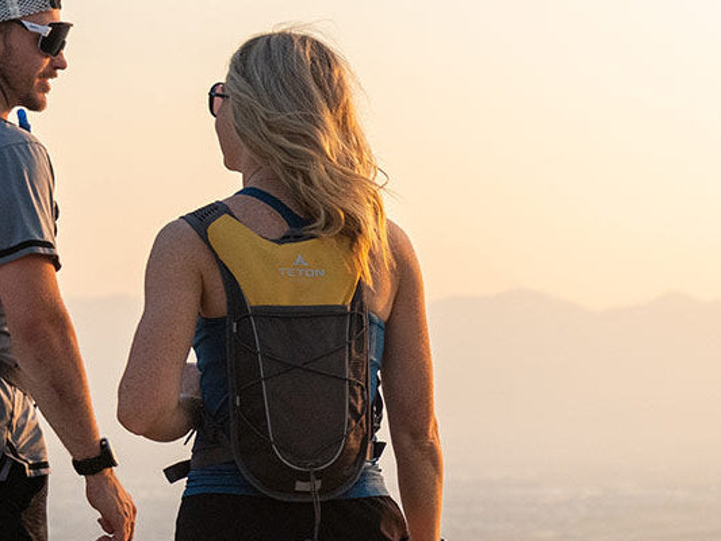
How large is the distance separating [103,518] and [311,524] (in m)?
0.52

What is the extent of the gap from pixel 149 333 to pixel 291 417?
381 millimetres

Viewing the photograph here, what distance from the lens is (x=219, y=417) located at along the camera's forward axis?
420 centimetres

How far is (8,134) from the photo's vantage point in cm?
453

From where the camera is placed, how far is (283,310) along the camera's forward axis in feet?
13.5

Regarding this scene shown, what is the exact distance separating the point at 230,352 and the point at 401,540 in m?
0.67

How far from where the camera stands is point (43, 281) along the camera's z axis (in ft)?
14.3

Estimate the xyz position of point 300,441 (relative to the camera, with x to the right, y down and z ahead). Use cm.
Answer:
(-14, 39, 416)

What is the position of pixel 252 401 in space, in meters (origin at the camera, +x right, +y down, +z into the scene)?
(-0.24, 0.30, 4.14)

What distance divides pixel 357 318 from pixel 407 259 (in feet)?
0.85

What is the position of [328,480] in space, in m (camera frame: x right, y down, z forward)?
(-0.08, 0.49, 4.22)

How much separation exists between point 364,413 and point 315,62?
2.73 ft

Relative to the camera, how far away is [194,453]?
425 cm

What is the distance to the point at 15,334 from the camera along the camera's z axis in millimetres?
4323

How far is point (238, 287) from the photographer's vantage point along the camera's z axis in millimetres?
4113

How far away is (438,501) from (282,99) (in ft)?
3.82

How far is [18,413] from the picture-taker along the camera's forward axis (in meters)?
4.52

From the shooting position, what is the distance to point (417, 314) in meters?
4.46
